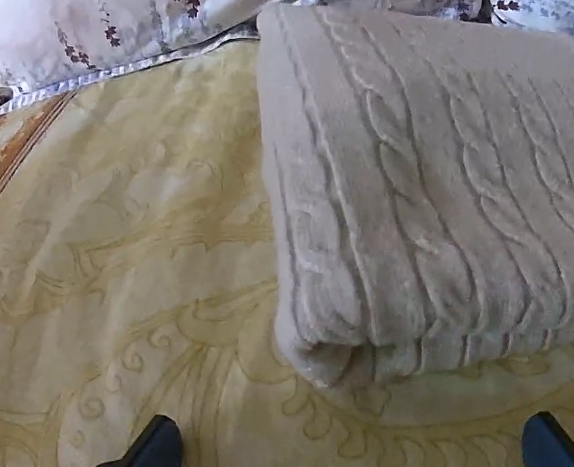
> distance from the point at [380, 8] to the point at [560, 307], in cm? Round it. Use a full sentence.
Between the point at [380, 8] and the point at [560, 307], the distance is 27 cm.
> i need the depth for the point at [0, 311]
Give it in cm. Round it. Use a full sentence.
The image puts the point at [0, 311] at a depth of 16 cm.
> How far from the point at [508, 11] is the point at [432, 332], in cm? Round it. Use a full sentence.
Between the point at [432, 332] and the point at [508, 11], the distance is 31 cm.
